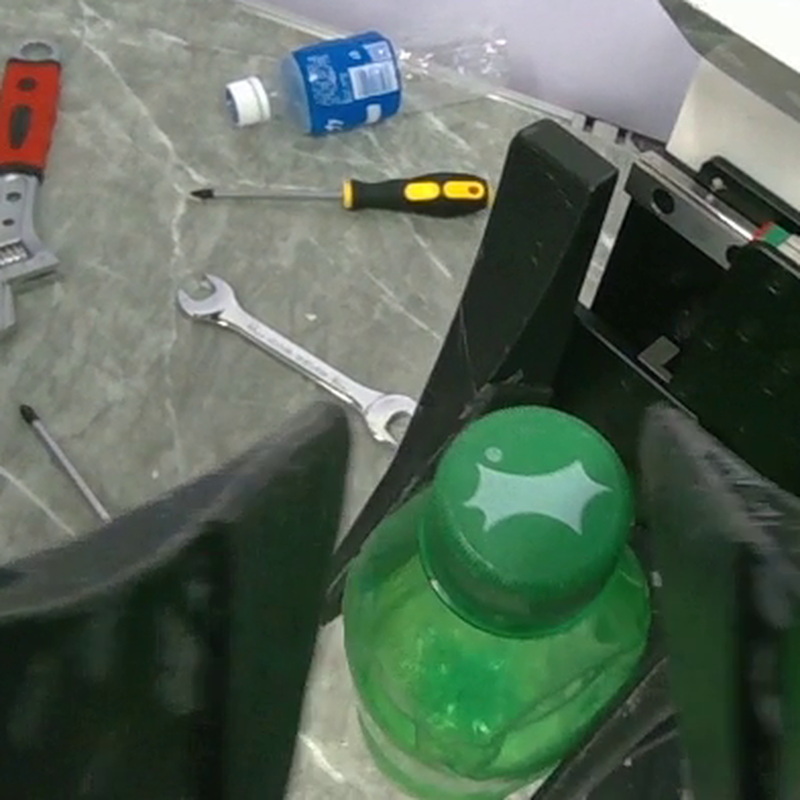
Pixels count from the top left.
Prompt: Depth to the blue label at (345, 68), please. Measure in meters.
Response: 0.608

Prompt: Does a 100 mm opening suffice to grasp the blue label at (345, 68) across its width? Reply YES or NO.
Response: YES

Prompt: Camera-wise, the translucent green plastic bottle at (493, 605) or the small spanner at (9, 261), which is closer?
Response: translucent green plastic bottle

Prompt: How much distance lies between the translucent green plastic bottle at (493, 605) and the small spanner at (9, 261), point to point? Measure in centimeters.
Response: 49.2

